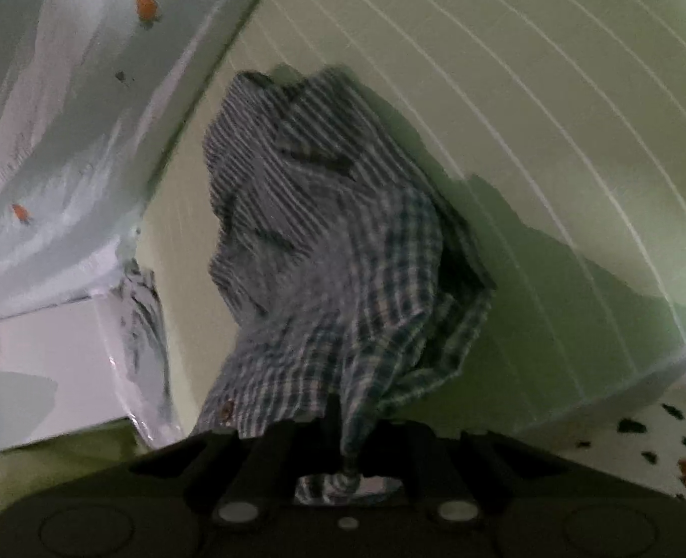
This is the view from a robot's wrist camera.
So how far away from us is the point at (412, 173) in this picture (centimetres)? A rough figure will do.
22
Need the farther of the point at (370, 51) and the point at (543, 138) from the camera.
point at (370, 51)
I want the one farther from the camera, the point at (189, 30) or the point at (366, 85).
point at (189, 30)
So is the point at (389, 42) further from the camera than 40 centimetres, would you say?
No.
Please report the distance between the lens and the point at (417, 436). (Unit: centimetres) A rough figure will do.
8
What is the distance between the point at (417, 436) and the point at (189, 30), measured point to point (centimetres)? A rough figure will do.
57
